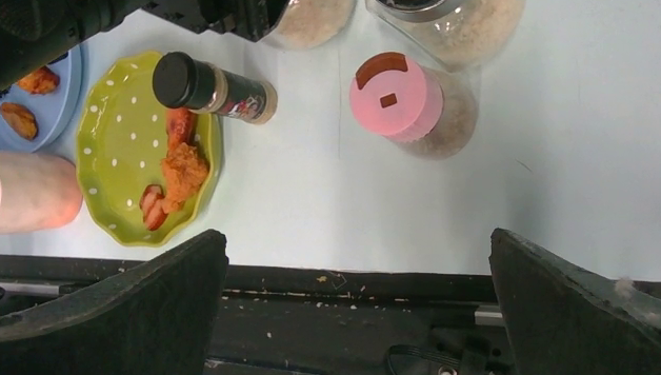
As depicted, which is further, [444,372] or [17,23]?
[444,372]

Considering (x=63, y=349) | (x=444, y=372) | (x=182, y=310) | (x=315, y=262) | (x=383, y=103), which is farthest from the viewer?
(x=315, y=262)

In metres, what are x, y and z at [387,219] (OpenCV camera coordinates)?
(0.047, 0.026, 0.364)

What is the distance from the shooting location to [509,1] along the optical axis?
0.303m

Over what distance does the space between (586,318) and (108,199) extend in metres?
0.509

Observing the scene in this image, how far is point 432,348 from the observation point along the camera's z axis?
0.342m

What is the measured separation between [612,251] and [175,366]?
288 millimetres

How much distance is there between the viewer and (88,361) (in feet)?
0.253

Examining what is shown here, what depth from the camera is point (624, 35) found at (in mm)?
285

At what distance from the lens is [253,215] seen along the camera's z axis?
0.427 metres

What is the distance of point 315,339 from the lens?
1.286 ft

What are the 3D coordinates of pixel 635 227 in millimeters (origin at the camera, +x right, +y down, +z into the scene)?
(200, 26, 283)

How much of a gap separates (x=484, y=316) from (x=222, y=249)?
9.54 inches

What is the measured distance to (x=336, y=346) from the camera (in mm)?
382

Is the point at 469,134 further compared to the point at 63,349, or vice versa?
the point at 469,134

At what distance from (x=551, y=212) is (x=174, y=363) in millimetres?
276

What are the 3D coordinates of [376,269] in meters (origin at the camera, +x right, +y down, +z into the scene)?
(0.038, 0.067, 0.370)

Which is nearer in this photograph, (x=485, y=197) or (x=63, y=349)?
(x=63, y=349)

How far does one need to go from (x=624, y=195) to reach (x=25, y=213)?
1.788ft

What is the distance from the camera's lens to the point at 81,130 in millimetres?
506

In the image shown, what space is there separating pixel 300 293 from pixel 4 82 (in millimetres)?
280

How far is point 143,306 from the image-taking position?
3.75 inches

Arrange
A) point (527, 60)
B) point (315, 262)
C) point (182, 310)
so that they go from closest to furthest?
point (182, 310), point (527, 60), point (315, 262)
